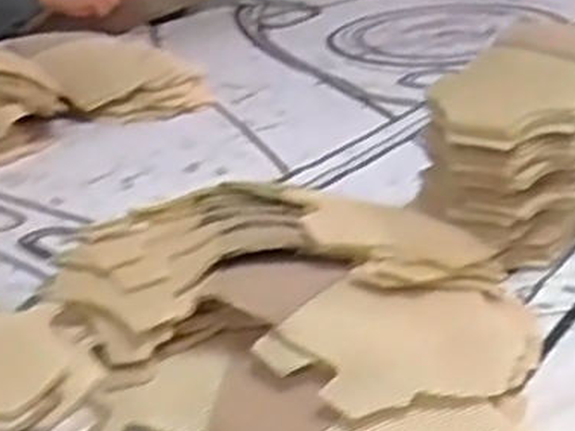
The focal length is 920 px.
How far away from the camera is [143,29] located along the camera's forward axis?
173.6cm

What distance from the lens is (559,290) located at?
734 millimetres

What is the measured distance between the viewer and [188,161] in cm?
109.9

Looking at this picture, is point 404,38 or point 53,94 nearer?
point 53,94

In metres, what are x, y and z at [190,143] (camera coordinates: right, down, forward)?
(-0.111, -0.087, 1.156)

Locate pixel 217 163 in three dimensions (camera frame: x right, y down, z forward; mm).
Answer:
(-75, -60, 1088)

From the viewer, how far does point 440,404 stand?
0.59 meters

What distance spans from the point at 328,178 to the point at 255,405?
1.430ft

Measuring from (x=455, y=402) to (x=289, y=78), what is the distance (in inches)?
33.83

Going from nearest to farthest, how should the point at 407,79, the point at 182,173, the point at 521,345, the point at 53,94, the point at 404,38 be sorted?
the point at 521,345, the point at 182,173, the point at 53,94, the point at 407,79, the point at 404,38

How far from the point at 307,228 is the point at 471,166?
15.9 centimetres

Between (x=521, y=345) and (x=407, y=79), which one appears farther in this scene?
(x=407, y=79)

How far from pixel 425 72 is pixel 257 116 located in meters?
0.28

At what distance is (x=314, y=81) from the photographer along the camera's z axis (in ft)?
4.45

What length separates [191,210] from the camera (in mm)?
746

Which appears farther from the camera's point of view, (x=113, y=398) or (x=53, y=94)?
(x=53, y=94)

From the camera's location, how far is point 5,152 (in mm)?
1160

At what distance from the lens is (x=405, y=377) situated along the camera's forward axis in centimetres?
59.7

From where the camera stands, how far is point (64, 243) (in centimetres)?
91.9

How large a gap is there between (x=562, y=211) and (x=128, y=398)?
370 mm

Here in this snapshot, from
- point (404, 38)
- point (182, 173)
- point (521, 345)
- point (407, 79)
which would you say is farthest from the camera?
point (404, 38)

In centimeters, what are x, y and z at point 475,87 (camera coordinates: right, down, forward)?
(15.6, -10.8, 75.3)

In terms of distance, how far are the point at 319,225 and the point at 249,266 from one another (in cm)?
5.7
